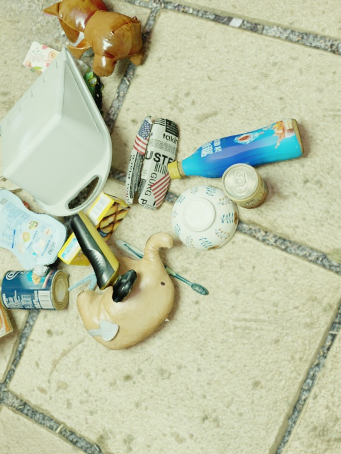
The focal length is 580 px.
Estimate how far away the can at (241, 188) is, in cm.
92.3
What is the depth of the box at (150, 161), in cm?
103.0
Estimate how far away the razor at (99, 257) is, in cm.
96.2
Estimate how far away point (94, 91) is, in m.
1.067
